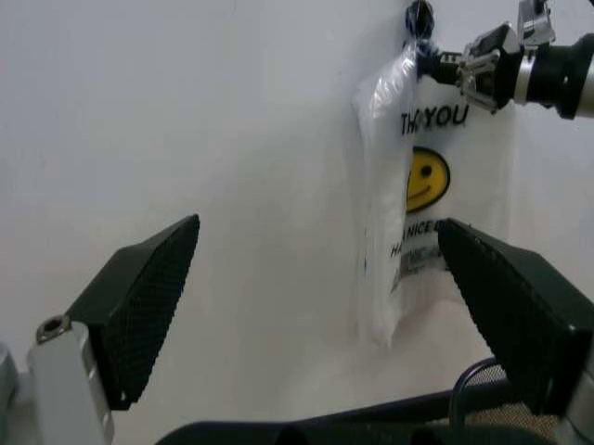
Quick one: depth of the spot at (191, 337)?
The spot at (191, 337) sits about 0.570 m away.
Estimate how far the spot at (191, 337) lies from the spot at (352, 234) in the physical scene.
Looks like 0.337 m.
How far does the camera sit from the spot at (381, 365)?
Around 0.628 m.
How far does the camera sit from the spot at (352, 234)?
Its depth is about 0.560 m.
The spot at (175, 102) is how far from the camera?
0.482 m.
What is the distance between the camera and the spot at (330, 237)?
I'd estimate 0.557 m.
